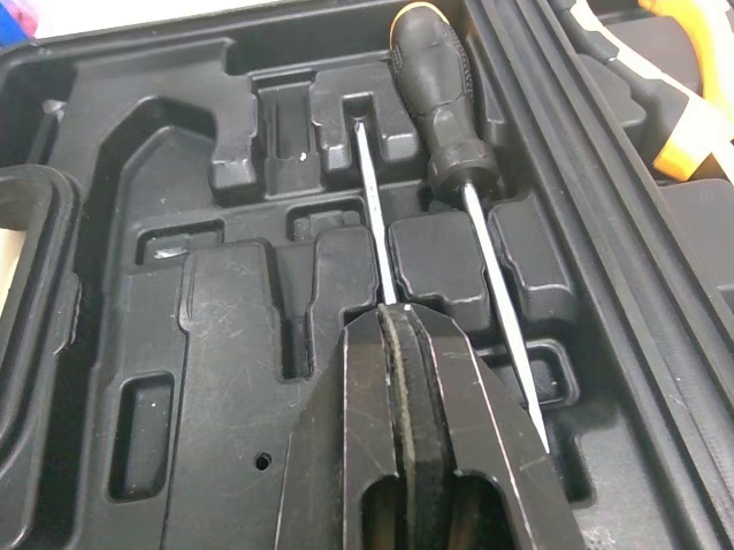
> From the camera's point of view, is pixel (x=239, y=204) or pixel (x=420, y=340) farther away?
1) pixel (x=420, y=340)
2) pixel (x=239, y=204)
2
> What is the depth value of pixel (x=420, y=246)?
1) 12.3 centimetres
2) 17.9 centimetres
1
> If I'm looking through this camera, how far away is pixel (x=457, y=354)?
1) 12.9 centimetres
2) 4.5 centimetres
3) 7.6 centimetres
3
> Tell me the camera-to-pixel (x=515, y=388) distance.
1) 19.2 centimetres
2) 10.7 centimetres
2
